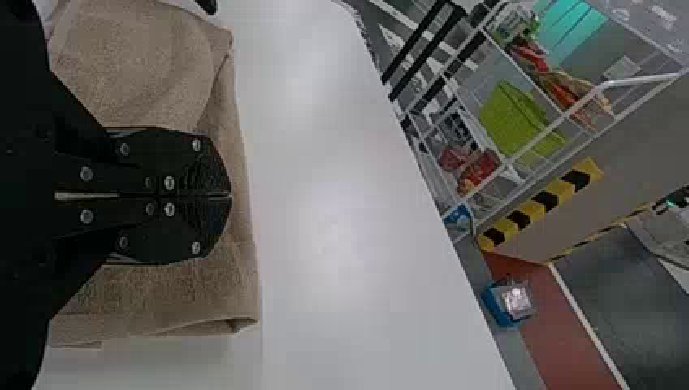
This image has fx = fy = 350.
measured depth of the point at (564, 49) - 2.1 meters.
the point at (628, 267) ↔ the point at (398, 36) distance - 3.9 meters.
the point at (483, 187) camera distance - 1.5 meters.
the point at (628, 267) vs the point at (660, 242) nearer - The point at (628, 267).
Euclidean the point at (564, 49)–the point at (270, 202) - 2.3 meters.
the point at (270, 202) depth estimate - 0.4 meters.
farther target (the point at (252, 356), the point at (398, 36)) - The point at (398, 36).
